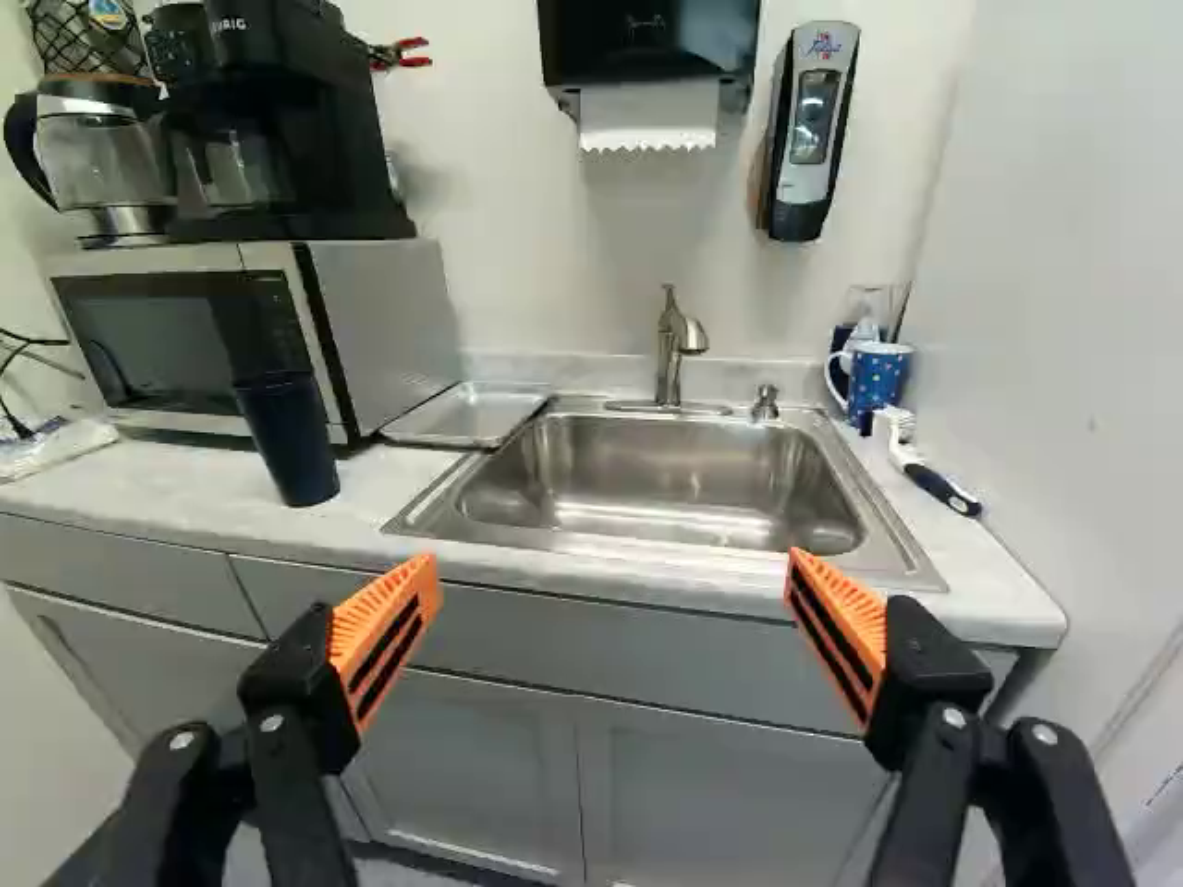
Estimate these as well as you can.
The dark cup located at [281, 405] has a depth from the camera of 0.527m.
